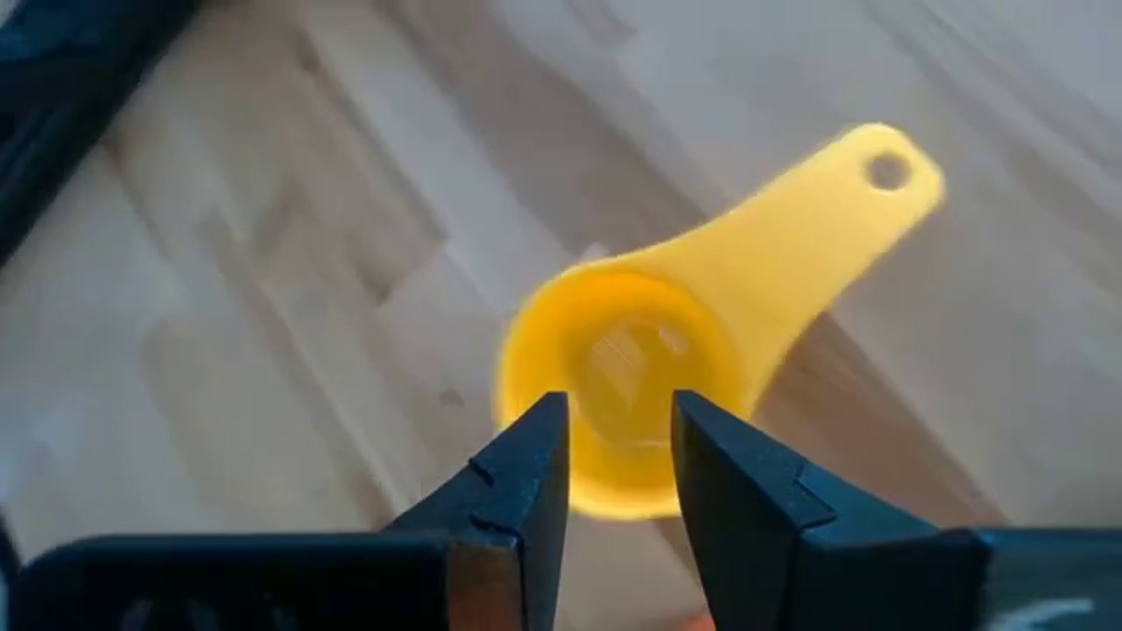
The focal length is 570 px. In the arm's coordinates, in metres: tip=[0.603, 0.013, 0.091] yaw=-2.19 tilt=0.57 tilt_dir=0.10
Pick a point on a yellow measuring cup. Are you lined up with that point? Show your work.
Yellow measuring cup: pixel (679, 316)
Going straight down, the gripper lands at: (706, 386)
Gap right in the picture ≈ -0.003 m
Gap up in the picture ≈ 0.022 m
Picture right, in the arm's axes = (cos(yaw), sin(yaw)) = (cos(-2.19), sin(-2.19)) = (-0.580, -0.814)
Picture up, in the arm's axes = (-sin(yaw), cos(yaw)) = (0.814, -0.580)
Move = gap right × picture right + gap up × picture up = -0.003 × (-0.580, -0.814) + 0.022 × (0.814, -0.580) = (0.020, -0.010) m
Target = tip + move = (0.603, 0.013) + (0.020, -0.010) = (0.623, 0.003) m
Distance to move = √(0.020² + (-0.010)²) = 0.022 m
Lined up (within 0.02 m)? 0.022 ≥ 0.02, so no
